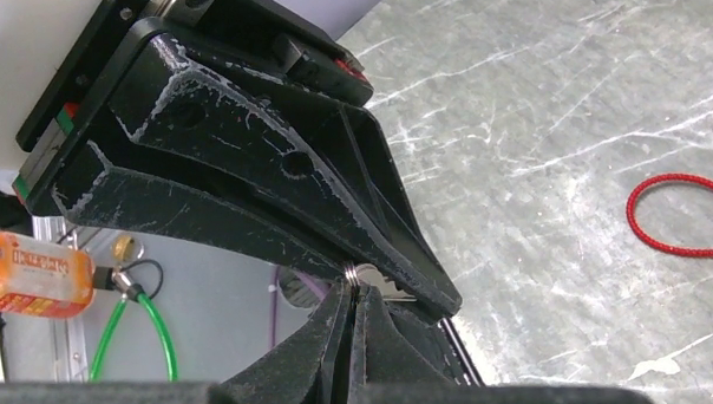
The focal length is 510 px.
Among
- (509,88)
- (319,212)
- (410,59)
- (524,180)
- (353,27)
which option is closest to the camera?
(319,212)

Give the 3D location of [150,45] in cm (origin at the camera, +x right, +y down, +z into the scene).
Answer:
(-4.4, -3.4, 11.4)

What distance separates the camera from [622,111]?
43.4 cm

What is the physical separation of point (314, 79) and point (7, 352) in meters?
0.975

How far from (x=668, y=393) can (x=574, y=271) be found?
0.365ft

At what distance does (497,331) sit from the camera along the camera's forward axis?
0.430 metres

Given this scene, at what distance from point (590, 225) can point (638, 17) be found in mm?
197

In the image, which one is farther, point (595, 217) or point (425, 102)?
point (425, 102)

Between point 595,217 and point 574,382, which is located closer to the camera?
point 574,382

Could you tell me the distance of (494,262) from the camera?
0.452 meters

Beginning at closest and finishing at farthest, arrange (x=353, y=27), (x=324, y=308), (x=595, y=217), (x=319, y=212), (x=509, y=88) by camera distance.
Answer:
(x=324, y=308), (x=319, y=212), (x=595, y=217), (x=509, y=88), (x=353, y=27)

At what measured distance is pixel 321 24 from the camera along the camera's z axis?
26.86 inches

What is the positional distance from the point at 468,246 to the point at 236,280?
292 millimetres

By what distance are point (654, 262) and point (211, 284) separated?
486 millimetres

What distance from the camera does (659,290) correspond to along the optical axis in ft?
1.223

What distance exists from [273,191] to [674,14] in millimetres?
449

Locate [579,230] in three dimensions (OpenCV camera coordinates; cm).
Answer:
(18.6, 2.4, 42.0)

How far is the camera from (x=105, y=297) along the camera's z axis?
29.91 inches

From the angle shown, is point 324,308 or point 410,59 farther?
point 410,59

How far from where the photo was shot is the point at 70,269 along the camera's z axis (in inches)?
29.36

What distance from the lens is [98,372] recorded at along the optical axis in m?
0.709

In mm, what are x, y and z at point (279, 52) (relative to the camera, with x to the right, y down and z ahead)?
(-23, -45, 158)

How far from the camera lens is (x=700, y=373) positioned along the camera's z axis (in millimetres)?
341
